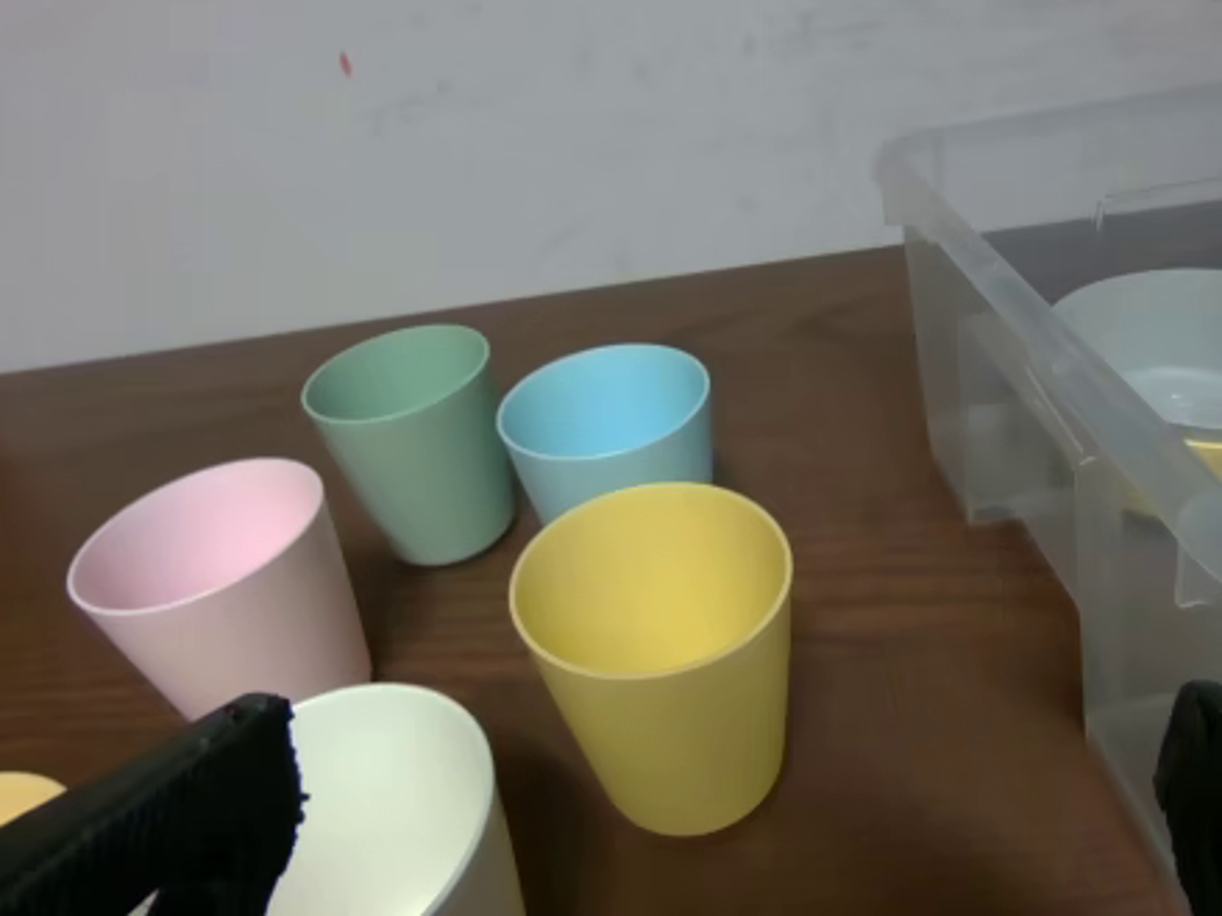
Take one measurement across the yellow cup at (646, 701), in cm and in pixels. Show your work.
Real size ≈ 9.9 cm
Edge pixels: (642, 824), (654, 485)
Size in the image = √((654 − 642)² + (824 − 485)²) = 339 px
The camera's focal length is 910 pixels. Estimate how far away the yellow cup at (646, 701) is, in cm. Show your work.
Depth = focal length × real size / size in the image = 910 × 9.9 / 339 = 26.6 cm
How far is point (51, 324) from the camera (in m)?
0.613
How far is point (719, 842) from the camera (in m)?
0.263
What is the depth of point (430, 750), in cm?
21.7
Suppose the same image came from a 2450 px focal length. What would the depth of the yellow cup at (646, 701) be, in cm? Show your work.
Depth = focal length × real size / size in the image = 2450 × 9.9 / 339 = 71.5 cm
